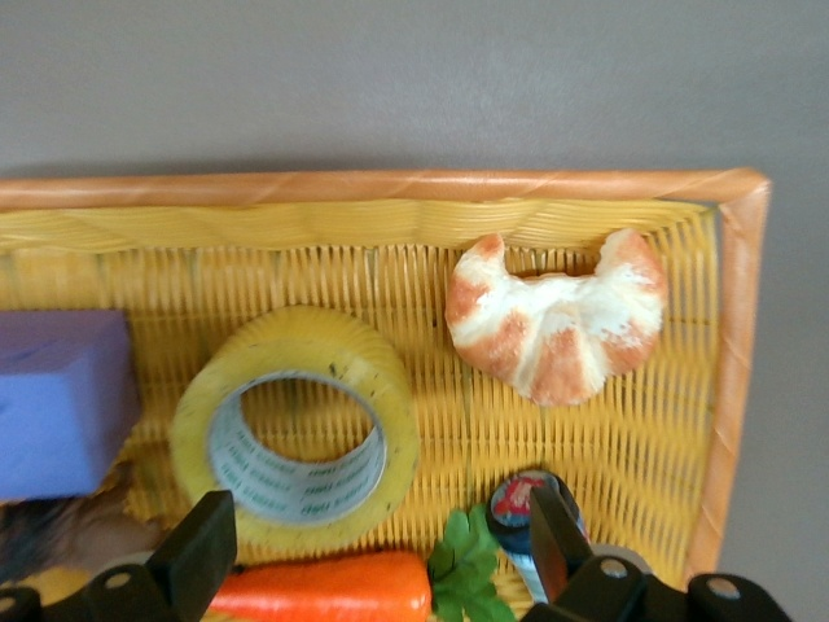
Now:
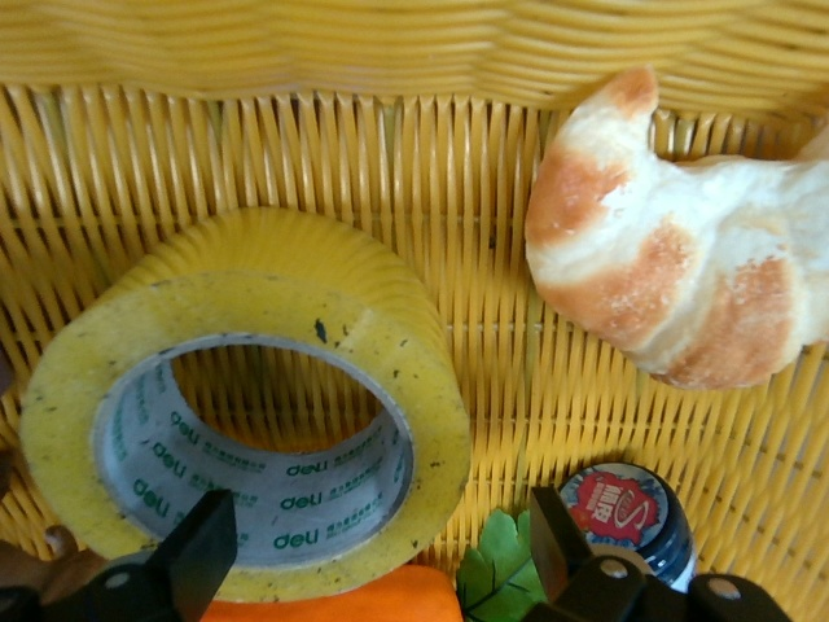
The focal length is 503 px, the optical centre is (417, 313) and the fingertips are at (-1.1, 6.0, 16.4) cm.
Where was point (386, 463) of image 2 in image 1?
[371, 458]
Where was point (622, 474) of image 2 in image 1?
[535, 477]
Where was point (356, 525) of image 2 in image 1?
[353, 497]
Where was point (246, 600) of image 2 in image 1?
[285, 546]
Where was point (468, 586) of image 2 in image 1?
[436, 567]
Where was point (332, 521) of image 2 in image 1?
[338, 497]
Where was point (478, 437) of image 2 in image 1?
[437, 453]
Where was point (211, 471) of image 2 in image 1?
[262, 469]
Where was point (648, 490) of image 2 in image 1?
[551, 485]
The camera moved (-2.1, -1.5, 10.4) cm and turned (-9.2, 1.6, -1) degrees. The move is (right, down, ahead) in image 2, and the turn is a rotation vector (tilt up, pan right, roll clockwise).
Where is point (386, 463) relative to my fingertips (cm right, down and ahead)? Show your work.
Match in image 1: (371, 458)
Lens distortion: small
Corrected for the turn = (371, 458) rotated by (9.2, -1.6, 1) degrees = (357, 373)
Disparity in y = 373 - 463 = -90 px
Pixels from centre = 373 - 313 = 60 px
Depth = (focal length · move down - pixels from centre · move ahead) / disparity = (503 · (-1.5) - 60 · 10.4) / (-90) = (-754.5 - 624) / (-90) = -1378.5 / (-90) = 15.3 cm
Right of the camera = (x - centre x) · depth / focal length = (386 - 417) · 15.3 / 503 = -0.9 cm
Down from the camera = (y - centre y) · depth / focal length = (463 - 313) · 15.3 / 503 = 4.6 cm
Offset = (right, down, depth) - fingertips = (-0.9, 4.6, 15.3) - (-1.1, 6.0, 16.4) = (0.2, -1.4, -1.1) cm
Is that point where the fingertips would close? maybe
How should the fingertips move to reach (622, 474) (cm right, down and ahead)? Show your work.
Match in image 1: (535, 477)
Lens distortion: small
Corrected for the turn = (535, 477) rotated by (9.2, -1.6, 1) degrees = (514, 392)
Disparity in x = 514 - 622 = -108 px
Pixels from centre = 514 - 417 = 97 px
Depth = (focal length · move right - pixels from centre · move ahead) / disparity = (503 · (-2.1) - 97 · 10.4) / (-108) = (-1056.3 - 1008.8) / (-108) = -2065.1 / (-108) = 19.1 cm
Right of the camera = (x - centre x) · depth / focal length = (622 - 417) · 19.1 / 503 = 7.8 cm
Down from the camera = (y - centre y) · depth / focal length = (474 - 313) · 19.1 / 503 = 6.1 cm
Offset = (right, down, depth) - fingertips = (7.8, 6.1, 19.1) - (-1.1, 6.0, 16.4) = (8.9, 0.1, 2.7) cm
Is that point where the fingertips would close? no
